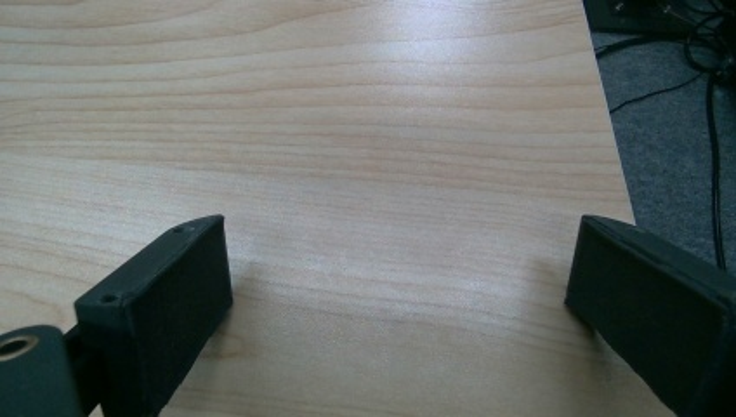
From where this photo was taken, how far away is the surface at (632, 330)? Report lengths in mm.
68 millimetres.
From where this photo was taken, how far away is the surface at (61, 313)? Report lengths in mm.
98 millimetres.
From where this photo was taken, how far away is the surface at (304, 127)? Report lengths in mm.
123 millimetres.
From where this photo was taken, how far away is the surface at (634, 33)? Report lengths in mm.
1034 millimetres.
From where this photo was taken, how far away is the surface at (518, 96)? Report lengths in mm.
127 millimetres.
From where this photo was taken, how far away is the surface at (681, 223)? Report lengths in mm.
778 millimetres.
